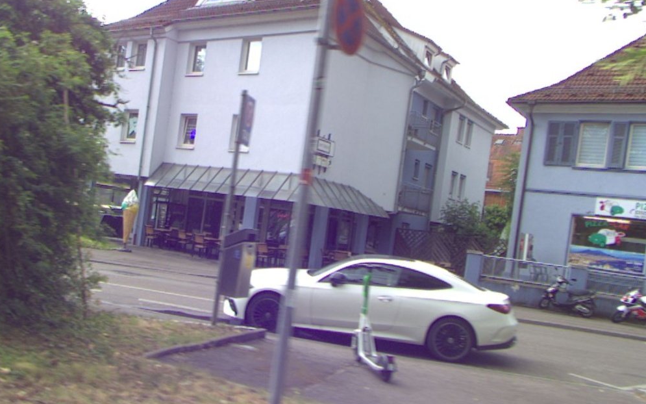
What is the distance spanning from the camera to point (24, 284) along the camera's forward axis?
6.22 meters

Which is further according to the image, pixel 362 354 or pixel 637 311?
pixel 637 311

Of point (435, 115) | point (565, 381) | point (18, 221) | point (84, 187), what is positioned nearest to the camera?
point (18, 221)

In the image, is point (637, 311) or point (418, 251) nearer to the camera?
point (637, 311)

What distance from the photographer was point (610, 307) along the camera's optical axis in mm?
20768

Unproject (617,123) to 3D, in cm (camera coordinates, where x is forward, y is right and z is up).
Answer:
(2457, 1032, 263)

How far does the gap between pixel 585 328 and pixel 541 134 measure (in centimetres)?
983

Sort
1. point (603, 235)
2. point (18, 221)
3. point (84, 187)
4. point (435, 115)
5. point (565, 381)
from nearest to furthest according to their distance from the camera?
point (18, 221), point (84, 187), point (565, 381), point (603, 235), point (435, 115)

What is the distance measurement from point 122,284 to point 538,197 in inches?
688

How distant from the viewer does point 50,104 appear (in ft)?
21.0

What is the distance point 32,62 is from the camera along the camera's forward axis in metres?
5.22

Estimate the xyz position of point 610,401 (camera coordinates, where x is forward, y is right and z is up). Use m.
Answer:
(8.25, 3.44, -2.34)

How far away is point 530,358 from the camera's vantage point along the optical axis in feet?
38.5

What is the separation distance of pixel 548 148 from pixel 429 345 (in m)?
17.4

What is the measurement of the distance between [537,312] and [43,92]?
17704 mm

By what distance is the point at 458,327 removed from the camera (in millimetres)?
10150

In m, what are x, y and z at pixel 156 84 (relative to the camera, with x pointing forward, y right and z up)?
(25.54, -6.78, 4.62)

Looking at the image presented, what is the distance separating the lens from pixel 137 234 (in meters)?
25.6

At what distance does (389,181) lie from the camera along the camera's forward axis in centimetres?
2707

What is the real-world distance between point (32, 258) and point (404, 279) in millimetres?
6183

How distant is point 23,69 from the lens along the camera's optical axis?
561cm

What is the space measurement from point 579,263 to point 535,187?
3146mm

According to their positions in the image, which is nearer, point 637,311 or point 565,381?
point 565,381
